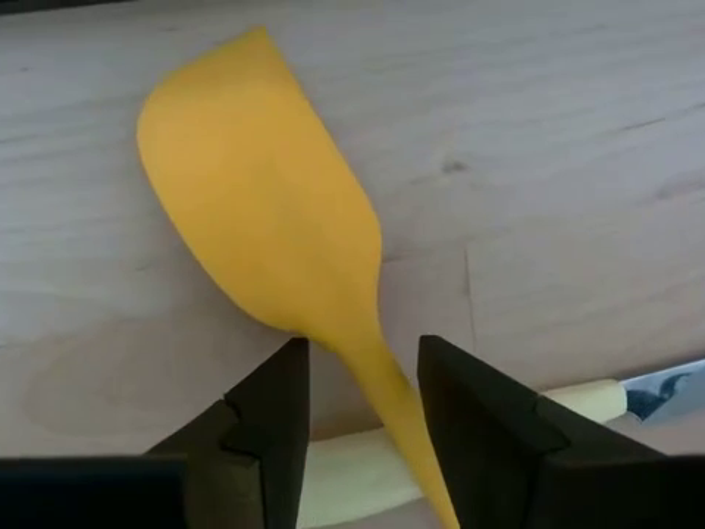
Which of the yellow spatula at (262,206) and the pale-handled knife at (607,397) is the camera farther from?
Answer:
pale-handled knife
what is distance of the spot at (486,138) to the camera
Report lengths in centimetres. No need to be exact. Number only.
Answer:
12
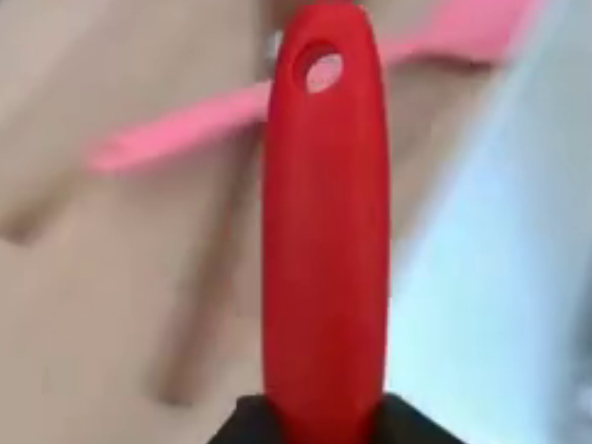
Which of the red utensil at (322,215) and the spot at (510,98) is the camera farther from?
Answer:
spot at (510,98)
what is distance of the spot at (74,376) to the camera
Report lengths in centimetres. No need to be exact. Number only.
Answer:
28
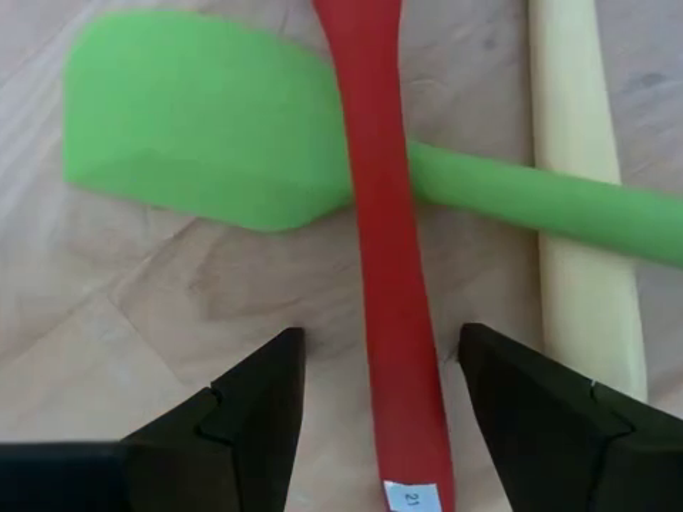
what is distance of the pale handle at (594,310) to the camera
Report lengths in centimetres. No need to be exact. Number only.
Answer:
8
